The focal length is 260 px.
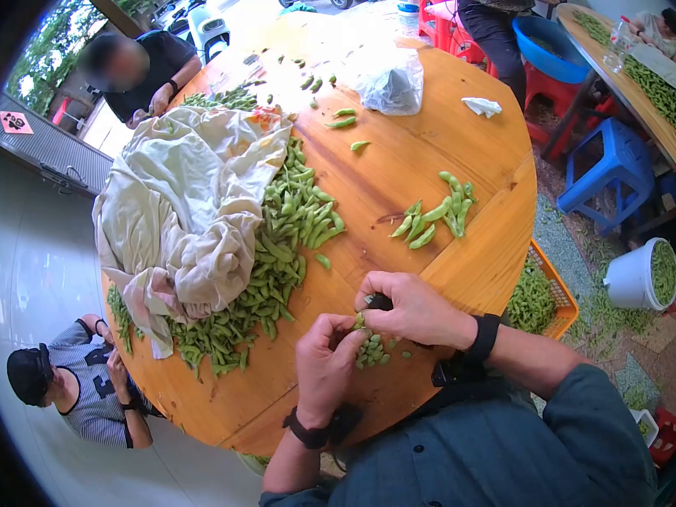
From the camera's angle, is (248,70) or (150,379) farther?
(248,70)

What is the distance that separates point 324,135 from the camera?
432 millimetres

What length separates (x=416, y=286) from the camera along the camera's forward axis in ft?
0.867

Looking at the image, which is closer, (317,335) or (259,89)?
(317,335)

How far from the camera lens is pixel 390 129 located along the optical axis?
39.9cm

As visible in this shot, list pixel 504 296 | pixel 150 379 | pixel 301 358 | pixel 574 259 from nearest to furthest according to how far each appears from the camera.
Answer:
pixel 301 358 < pixel 504 296 < pixel 150 379 < pixel 574 259

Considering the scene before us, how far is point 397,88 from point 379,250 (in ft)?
0.849

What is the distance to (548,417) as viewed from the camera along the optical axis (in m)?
0.162

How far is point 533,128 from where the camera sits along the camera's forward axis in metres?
1.025

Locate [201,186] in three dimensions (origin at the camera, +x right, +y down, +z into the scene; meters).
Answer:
(-0.226, -0.108, 0.375)

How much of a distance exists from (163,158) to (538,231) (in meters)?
1.352

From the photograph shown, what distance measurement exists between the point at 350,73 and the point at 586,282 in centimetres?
133.6

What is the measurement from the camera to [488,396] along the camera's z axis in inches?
10.57

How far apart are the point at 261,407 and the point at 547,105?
1.884 meters

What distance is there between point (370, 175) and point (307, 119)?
192 mm

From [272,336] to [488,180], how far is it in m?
0.403

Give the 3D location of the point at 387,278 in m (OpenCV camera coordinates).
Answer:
(0.054, 0.028, 0.279)

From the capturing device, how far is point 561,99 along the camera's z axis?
703mm

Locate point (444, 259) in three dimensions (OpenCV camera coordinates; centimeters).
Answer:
(14.3, 0.7, 33.0)

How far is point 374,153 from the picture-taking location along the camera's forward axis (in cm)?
39.5

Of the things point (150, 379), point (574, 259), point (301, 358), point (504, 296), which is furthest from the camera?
point (574, 259)

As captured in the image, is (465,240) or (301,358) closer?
(301,358)

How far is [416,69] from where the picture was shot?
1.326 ft
